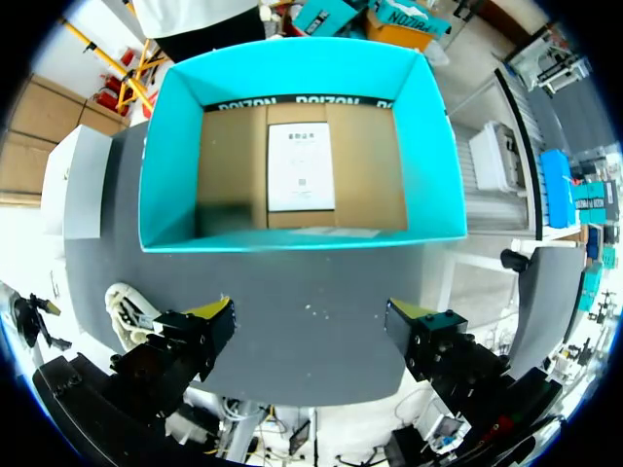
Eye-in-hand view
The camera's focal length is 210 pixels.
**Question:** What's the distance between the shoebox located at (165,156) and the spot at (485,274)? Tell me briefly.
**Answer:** 68.1 centimeters

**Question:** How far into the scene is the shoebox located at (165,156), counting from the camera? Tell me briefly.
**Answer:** Roughly 23.5 centimeters.

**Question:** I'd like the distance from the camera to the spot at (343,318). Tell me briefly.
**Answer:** It's about 34.9 centimeters away.

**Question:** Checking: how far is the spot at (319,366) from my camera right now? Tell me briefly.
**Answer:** Somewhere near 35.0 centimeters.

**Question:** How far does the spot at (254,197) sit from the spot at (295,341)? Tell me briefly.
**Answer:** 27.7 centimeters or so.

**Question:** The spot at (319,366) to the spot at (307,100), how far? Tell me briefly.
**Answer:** Roughly 51.6 centimeters.

